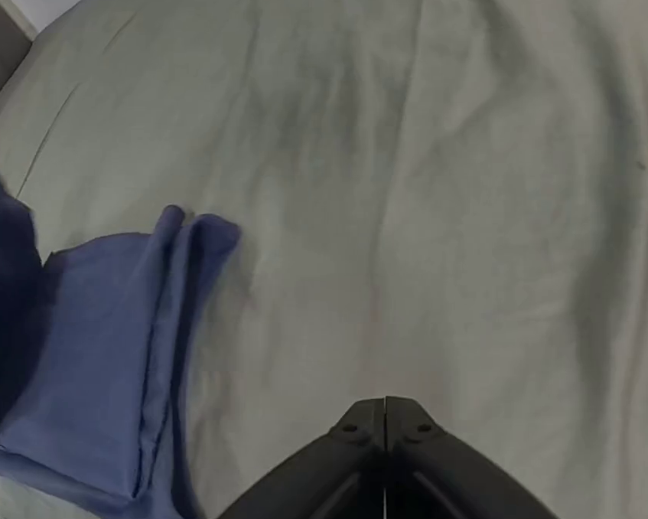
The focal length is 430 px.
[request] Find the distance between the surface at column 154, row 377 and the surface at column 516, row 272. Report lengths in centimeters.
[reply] 20.0 cm.
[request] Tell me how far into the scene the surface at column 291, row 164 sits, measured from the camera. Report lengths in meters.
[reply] 0.274 m.
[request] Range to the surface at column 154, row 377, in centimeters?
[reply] 23.3 cm.
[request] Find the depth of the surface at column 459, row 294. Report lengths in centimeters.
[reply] 19.3 cm.
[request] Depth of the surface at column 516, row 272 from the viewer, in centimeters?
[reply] 18.6 cm.
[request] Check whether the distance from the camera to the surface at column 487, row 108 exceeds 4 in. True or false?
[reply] True.
